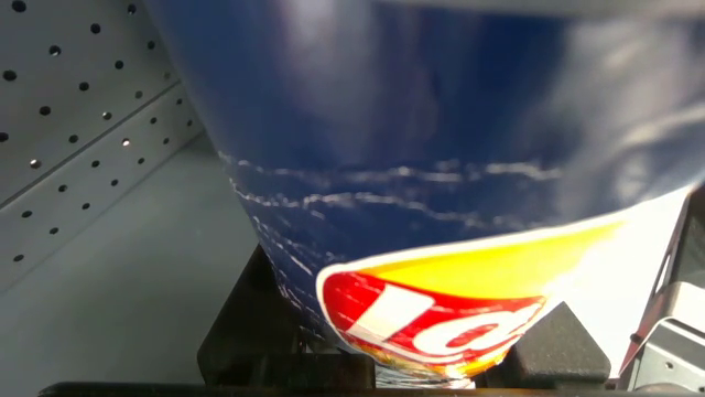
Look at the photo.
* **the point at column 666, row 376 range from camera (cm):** 38.9
